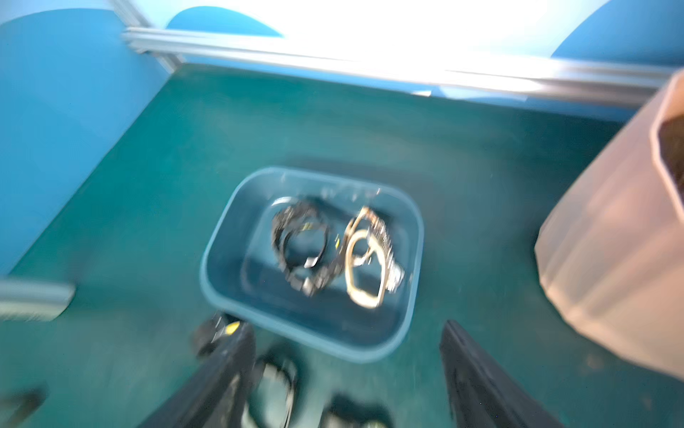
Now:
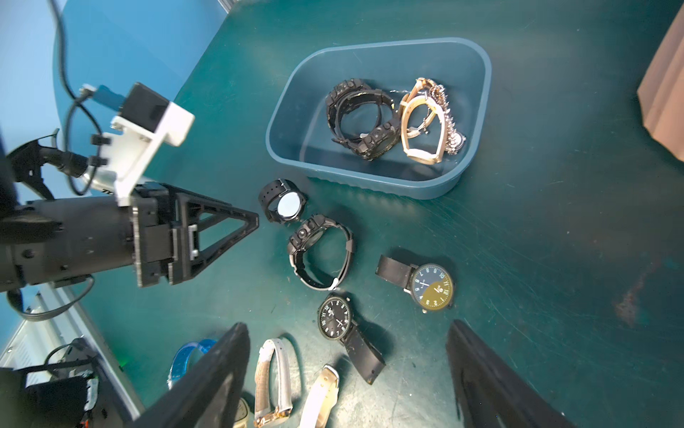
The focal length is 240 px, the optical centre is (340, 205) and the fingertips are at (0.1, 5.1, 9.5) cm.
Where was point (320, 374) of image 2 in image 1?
out of view
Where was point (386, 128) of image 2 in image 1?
[331, 269]
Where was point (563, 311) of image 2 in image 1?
out of view
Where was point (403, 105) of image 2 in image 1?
[348, 235]
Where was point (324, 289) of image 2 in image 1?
out of view
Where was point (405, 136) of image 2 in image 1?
[349, 272]
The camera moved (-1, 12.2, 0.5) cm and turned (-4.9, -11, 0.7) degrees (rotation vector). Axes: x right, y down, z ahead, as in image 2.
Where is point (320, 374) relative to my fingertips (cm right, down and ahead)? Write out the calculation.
Match in image 1: out of view, so can't triangulate
Depth ~ 23.0 cm
Right of the camera ~ -1.9 cm
Down from the camera ~ 15.2 cm
From the fingertips = (right, down, depth) - fingertips = (-1.9, 15.2, 23.0) - (0.1, 5.1, 9.5) = (-2.0, 10.1, 13.5) cm
Between the fingers? no
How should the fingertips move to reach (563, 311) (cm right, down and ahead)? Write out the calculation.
Match in image 1: out of view, so can't triangulate
Depth ~ 20.1 cm
Right of the camera ~ 18.7 cm
Down from the camera ~ 8.3 cm
From the fingertips = (right, down, depth) - fingertips = (18.7, 8.3, 20.1) - (0.1, 5.1, 9.5) = (18.6, 3.2, 10.6) cm
Between the fingers? no
